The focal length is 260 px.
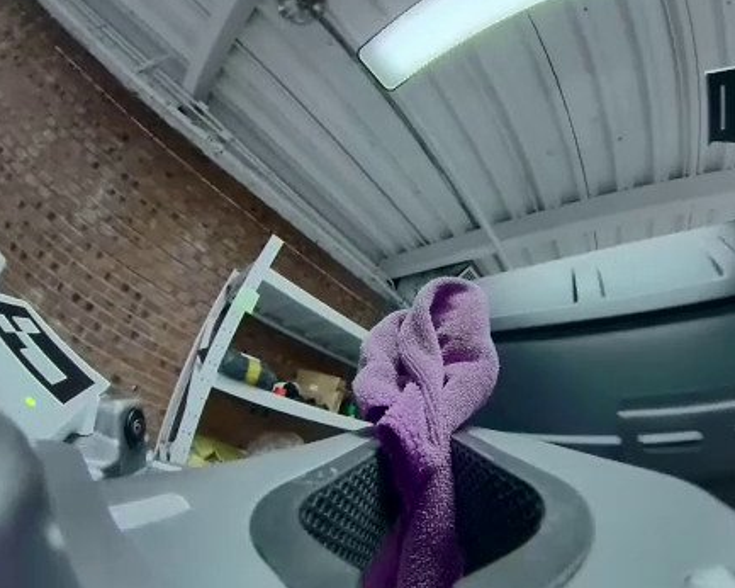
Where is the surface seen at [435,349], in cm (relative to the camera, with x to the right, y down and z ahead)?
(2.8, 2.3, 10.4)

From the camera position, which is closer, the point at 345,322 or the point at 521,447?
the point at 521,447

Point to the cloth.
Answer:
[425,417]

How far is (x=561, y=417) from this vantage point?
0.164m

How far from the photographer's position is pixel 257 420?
1.415 metres

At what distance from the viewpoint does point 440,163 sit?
53.46 inches

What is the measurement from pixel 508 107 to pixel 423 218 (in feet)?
3.063

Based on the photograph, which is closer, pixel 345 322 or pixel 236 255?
pixel 345 322

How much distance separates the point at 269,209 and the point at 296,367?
3.430ft

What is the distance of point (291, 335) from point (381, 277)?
0.891 m

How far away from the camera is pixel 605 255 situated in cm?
22.8

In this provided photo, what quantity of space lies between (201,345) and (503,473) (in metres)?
1.524

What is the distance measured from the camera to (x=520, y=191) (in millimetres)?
1303

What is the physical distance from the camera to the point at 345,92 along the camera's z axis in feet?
3.813

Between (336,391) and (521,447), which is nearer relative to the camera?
(521,447)

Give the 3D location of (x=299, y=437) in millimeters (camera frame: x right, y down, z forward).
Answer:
(-360, 705, 1204)

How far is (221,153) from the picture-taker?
1375 mm

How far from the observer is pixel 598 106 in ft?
2.378
